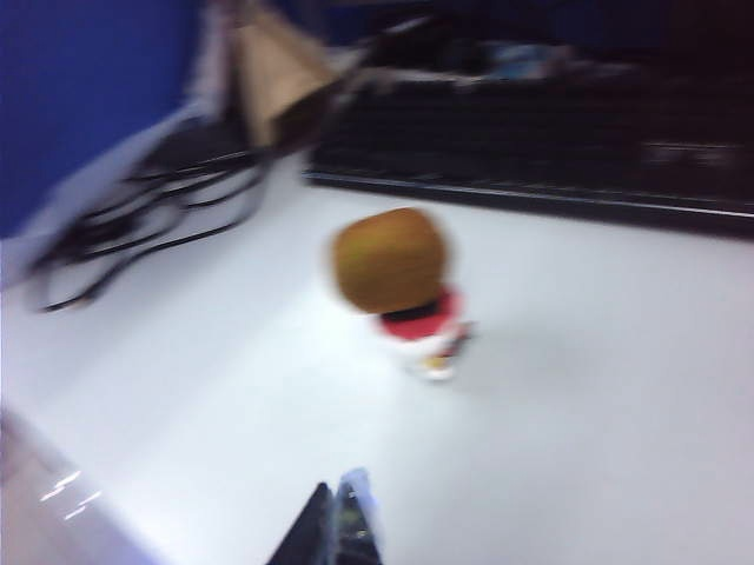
how much left or right till im lined up with the doll near (427,336)
1.2 inches right
Estimate the distance between the fingertips and the kiwi near (389,260).
7.3 inches
How far is the doll near (427,336) in front of your fingers, counting only the direction they point?
6.9 inches
